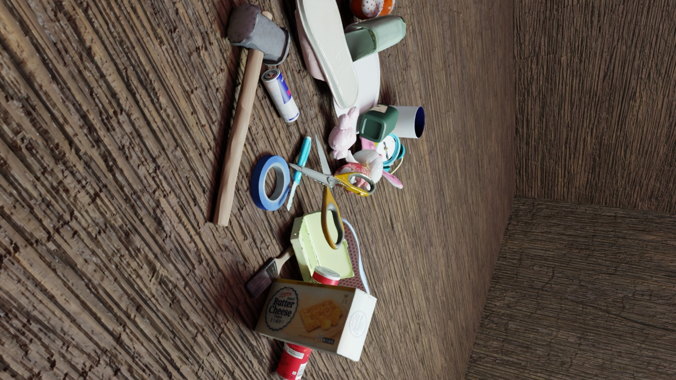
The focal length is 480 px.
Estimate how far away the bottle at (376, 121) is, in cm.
113.0
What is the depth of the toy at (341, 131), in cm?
99.2
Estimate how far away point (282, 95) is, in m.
0.797
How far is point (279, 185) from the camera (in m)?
0.821
